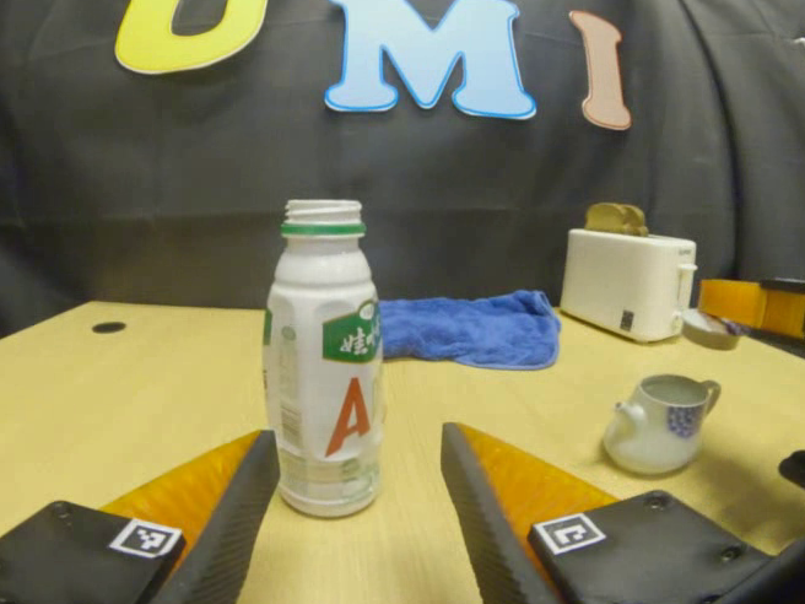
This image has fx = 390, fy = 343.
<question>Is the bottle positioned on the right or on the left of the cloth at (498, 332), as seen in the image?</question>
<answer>left</answer>
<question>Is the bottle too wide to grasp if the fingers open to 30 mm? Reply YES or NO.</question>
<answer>YES</answer>
